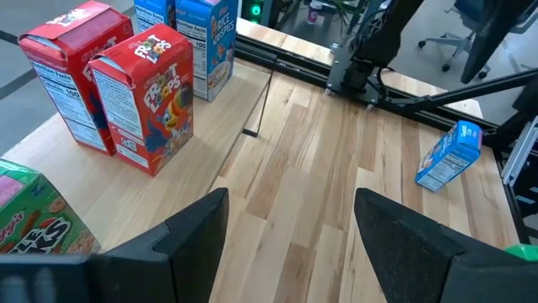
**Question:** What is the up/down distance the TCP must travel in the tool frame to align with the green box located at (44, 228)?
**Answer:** down by 4.0 cm

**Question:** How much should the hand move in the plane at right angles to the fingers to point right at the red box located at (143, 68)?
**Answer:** left by 10.2 cm, then up by 4.6 cm

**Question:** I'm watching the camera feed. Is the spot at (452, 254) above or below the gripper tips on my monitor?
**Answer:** below

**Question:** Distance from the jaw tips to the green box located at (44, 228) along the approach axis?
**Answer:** about 3.6 cm

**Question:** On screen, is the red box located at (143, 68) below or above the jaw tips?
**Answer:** above

